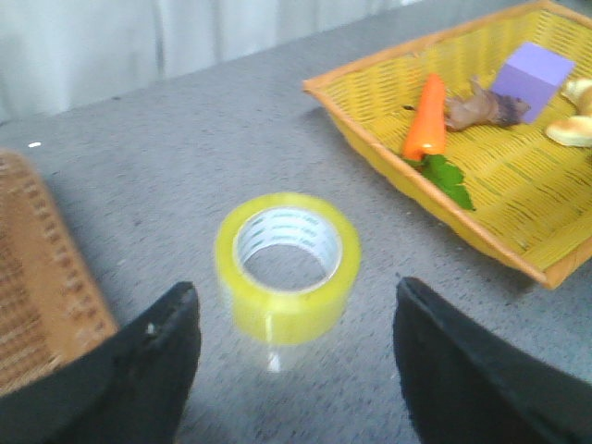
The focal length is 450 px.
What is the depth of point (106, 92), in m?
0.516
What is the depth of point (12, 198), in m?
0.349
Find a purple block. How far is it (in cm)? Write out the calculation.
Pixel: (531, 76)
Edge pixels: (507, 60), (553, 94)
Size in pixels = √((553 − 507)² + (94 − 60)²) = 57 px
Physical size ≈ 6.2 cm
Depth = focal length × physical size ÷ size in pixels = 450 × 6.2 ÷ 57 = 48.9 cm
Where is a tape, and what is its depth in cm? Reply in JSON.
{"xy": [274, 314], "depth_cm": 31.9}
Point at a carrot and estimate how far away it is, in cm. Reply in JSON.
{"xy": [426, 136], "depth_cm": 44.9}
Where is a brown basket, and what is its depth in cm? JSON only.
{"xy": [56, 318], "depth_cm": 30.1}
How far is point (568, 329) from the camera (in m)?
0.371
